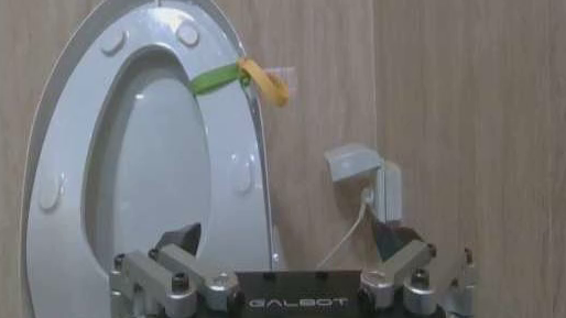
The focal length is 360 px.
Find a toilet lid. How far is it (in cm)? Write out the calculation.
Location: (134, 157)
Opposite edges: (25, 173), (263, 151)
Apparent size = √((263 - 25)² + (173 - 151)²) = 239 px
Real size ≈ 37.8 cm
Depth = focal length · real size / apparent size = 360 · 37.8 / 239 = 56.9 cm
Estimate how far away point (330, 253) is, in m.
0.920
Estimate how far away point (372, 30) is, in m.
0.932
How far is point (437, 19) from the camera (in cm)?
60.7
